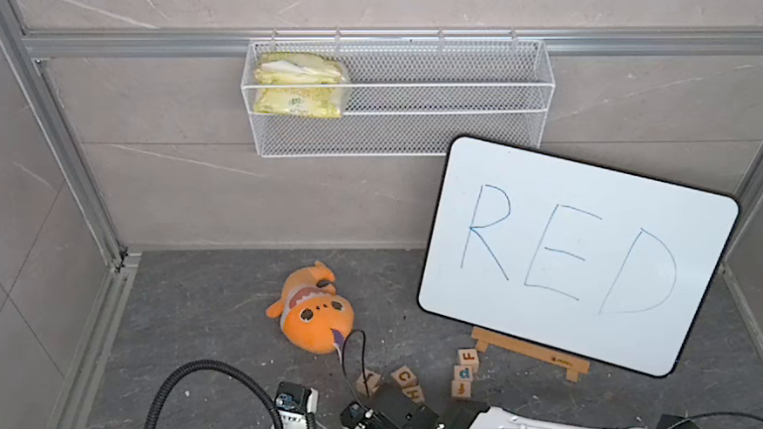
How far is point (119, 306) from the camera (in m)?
1.167
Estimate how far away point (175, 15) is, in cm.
92.1
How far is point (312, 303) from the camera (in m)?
1.039
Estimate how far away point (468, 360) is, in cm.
103.9
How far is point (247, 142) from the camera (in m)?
0.943
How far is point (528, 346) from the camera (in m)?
1.025
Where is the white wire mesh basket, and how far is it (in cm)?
(337, 94), 89.4 cm
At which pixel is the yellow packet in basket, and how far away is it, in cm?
(307, 86), 89.4 cm
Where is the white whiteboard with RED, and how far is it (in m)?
(526, 245), 0.973 m
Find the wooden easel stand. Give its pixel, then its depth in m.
(574, 366), 1.014 m
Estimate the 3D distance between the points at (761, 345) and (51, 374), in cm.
125.3
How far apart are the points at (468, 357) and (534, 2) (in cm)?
54.3
